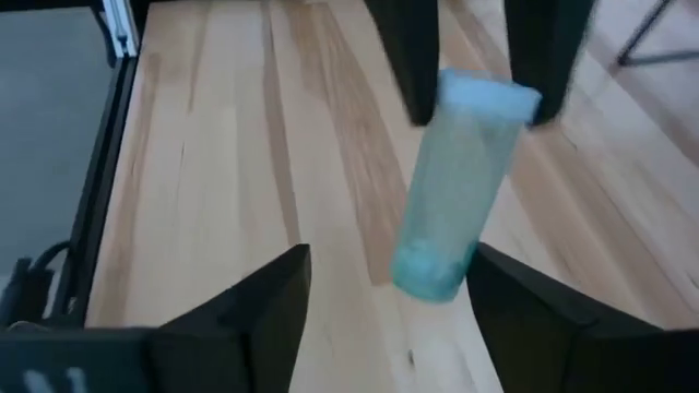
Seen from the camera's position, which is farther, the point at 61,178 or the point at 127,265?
the point at 61,178

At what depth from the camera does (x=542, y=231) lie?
0.273 meters

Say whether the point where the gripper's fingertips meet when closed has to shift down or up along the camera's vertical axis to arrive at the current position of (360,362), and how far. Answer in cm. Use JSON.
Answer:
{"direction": "down", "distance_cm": 8.3}

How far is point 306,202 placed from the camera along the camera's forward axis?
0.279m

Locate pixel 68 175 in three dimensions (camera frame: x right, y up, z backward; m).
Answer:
(-0.233, 0.018, -0.284)

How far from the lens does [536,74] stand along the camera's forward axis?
3.29 inches

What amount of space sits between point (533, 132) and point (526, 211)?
0.093 m

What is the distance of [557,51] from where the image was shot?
3.18 inches

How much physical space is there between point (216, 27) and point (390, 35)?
40.2cm

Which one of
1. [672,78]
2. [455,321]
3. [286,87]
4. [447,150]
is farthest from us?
[672,78]

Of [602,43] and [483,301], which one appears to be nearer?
[483,301]

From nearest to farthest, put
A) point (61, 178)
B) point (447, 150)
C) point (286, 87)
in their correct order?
point (447, 150) < point (61, 178) < point (286, 87)

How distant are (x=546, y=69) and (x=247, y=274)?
8.56 inches

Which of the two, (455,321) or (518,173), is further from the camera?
(518,173)

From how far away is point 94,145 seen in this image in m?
0.303

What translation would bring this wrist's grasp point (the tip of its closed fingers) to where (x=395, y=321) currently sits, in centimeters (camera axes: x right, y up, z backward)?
(1.6, -6.2, -12.1)

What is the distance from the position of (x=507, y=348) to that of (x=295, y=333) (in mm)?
50

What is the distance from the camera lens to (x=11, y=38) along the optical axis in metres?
0.383

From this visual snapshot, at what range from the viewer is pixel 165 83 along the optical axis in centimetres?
35.2

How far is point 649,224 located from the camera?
280 millimetres

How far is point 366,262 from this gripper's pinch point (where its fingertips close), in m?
0.146

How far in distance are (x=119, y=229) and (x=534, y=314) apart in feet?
0.926

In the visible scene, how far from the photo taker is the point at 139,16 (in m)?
0.403

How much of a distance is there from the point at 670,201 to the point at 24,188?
525 millimetres

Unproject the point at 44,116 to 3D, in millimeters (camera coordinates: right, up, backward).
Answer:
(-284, 74, -321)

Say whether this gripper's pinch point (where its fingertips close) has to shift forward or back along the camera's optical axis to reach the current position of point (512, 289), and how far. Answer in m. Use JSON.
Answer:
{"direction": "back", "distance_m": 0.032}

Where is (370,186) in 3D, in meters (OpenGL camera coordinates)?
(0.013, 0.009, -0.290)
